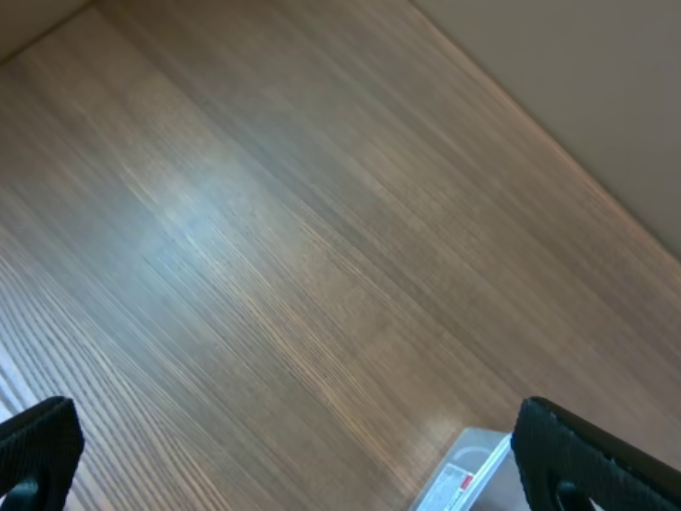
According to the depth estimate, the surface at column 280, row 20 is 52 cm from the camera.
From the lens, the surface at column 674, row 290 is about 52 cm away.
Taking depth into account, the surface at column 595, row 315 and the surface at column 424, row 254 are 19 cm apart.
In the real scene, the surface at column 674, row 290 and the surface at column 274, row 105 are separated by 47 cm, point to point.
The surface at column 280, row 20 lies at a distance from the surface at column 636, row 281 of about 49 cm.
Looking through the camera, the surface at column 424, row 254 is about 49 cm away.
